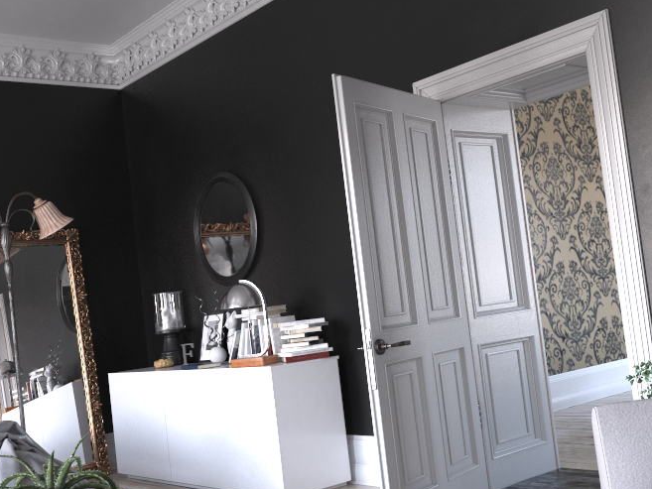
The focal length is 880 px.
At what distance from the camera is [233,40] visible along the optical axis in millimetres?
6974

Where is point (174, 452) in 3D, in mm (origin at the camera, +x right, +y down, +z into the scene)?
(-1144, 1573, 6667)

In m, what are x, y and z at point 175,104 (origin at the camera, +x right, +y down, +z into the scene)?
(-1.31, -1.22, 7.72)

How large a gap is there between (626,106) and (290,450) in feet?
9.71

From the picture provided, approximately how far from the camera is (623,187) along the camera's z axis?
14.1 feet

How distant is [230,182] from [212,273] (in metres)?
0.80

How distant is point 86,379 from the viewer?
25.4 ft

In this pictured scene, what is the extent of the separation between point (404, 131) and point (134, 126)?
13.6 feet

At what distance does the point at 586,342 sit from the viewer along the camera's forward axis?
8.77 m

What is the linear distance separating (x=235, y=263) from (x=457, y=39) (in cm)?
276

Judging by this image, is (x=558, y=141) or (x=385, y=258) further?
(x=558, y=141)

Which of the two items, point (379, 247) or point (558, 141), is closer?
point (379, 247)

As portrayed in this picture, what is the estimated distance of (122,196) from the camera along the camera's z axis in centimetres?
837

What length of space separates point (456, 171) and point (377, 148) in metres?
0.85

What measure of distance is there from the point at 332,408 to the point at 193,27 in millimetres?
3432

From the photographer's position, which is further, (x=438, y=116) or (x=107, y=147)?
(x=107, y=147)

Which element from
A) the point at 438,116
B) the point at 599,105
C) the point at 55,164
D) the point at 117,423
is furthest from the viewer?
the point at 55,164

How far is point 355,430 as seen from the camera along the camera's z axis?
6.03 m

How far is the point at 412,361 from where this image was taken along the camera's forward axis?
4.64m

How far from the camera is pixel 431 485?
15.1 ft

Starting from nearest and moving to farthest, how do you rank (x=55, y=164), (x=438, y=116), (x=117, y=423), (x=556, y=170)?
(x=438, y=116)
(x=117, y=423)
(x=55, y=164)
(x=556, y=170)

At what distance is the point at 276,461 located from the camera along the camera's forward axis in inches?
222

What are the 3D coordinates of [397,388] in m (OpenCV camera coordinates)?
(0.37, 0.74, 4.50)
